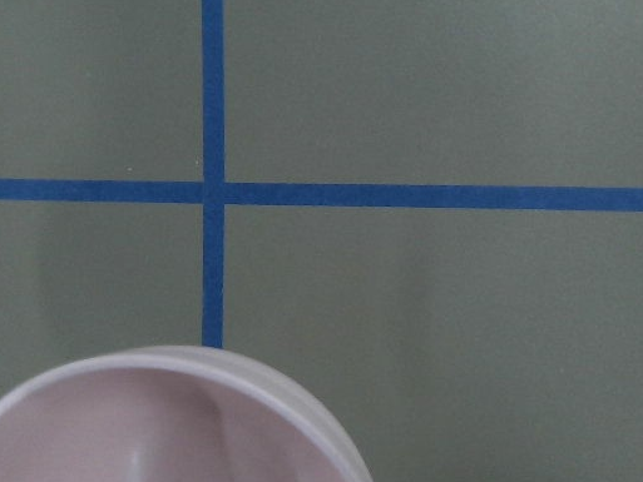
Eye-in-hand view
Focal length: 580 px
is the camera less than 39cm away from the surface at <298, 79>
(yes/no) Yes
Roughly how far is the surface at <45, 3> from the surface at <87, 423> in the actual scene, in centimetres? About 19.6cm
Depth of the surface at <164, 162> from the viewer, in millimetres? About 269mm
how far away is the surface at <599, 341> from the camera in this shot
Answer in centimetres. About 24.6cm
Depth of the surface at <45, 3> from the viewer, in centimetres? About 27.4cm
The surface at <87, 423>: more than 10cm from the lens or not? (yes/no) Yes
